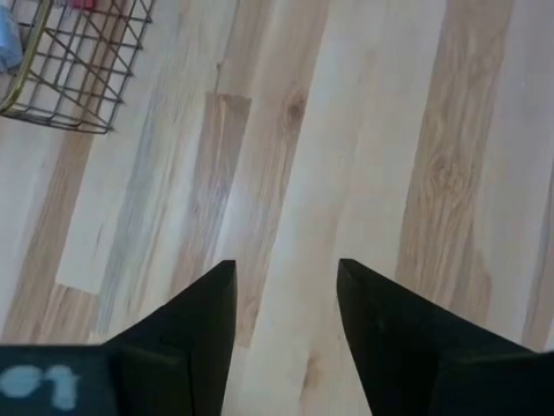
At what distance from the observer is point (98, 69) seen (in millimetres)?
323

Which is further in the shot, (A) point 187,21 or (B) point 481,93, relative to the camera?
(A) point 187,21

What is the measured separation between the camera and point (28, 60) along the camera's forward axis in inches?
7.57

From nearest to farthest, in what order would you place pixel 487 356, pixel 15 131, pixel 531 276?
1. pixel 487 356
2. pixel 531 276
3. pixel 15 131

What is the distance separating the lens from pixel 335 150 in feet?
0.946

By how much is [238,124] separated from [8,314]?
0.254m

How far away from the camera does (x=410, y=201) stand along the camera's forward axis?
0.277m

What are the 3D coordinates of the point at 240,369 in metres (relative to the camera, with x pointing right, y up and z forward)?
(-0.028, -0.120, 0.277)

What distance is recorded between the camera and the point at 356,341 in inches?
3.62

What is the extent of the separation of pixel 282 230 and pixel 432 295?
116 mm

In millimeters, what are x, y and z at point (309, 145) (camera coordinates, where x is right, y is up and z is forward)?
(25, 49, 291)

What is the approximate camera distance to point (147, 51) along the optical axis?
319 millimetres

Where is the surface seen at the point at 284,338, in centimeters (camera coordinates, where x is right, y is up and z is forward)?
(0.5, -9.6, 27.6)

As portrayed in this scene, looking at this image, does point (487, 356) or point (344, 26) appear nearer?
point (487, 356)

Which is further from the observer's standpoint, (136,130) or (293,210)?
(136,130)

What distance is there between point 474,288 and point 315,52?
21.1 cm

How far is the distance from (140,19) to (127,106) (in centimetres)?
8.1

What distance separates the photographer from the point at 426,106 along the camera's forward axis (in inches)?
11.18

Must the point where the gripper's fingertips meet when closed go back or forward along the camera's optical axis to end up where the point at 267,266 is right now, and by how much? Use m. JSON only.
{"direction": "forward", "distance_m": 0.174}

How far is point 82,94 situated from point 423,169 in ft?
0.957

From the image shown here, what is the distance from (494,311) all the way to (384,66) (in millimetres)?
194

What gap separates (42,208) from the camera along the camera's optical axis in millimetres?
313

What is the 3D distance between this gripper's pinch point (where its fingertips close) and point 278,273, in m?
0.175

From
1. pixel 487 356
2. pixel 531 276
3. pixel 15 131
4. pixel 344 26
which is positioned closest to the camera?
pixel 487 356

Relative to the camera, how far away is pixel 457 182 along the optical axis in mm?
275

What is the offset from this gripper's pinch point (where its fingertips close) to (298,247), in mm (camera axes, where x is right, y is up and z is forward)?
(12, -10, 173)

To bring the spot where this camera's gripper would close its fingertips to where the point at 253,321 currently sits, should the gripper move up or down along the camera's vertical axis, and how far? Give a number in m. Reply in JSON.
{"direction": "down", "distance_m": 0.065}
